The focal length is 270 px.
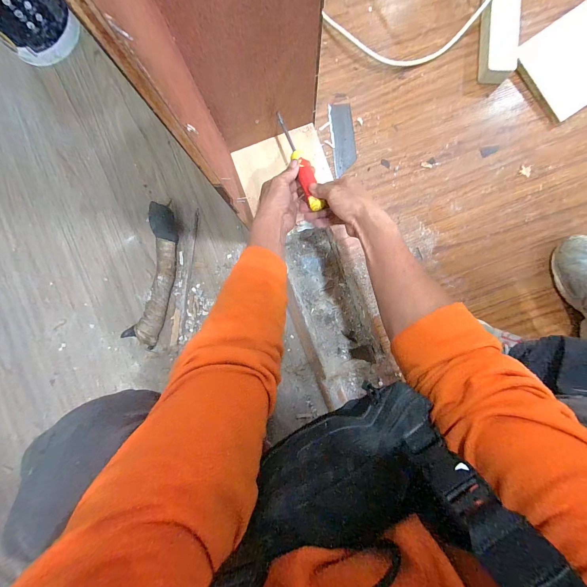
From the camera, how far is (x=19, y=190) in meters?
0.623

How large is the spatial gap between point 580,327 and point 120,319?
996 mm

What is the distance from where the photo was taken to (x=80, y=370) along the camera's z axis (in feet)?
2.014

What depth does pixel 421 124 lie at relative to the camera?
0.595 m

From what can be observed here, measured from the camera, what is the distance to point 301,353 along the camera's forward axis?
0.608 meters

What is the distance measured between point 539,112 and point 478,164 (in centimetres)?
16.5

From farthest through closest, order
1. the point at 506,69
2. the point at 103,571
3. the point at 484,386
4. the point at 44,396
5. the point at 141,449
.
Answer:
the point at 44,396 > the point at 506,69 > the point at 484,386 > the point at 141,449 > the point at 103,571

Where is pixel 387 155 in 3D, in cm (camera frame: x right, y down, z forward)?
(20.7, -30.4, 59.7)

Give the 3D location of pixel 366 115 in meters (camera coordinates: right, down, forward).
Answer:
(0.159, -0.389, 0.593)

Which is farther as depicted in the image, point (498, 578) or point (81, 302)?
point (81, 302)

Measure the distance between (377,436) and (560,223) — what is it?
0.672 metres

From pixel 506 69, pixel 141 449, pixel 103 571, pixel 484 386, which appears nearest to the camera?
pixel 103 571

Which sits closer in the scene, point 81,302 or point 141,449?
point 141,449

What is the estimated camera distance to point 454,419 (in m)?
0.241

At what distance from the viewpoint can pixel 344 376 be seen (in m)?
0.597

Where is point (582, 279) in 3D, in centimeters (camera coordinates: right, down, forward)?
(56.5, -2.8, 53.1)

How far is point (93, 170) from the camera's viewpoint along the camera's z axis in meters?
0.617

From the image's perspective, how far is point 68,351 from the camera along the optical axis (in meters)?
0.614

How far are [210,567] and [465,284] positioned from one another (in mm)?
628

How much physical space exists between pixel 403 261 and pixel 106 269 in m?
0.626

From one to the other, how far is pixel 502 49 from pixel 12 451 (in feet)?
4.732

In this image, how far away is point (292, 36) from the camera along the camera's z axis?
1.170ft

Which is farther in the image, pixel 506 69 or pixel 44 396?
pixel 44 396
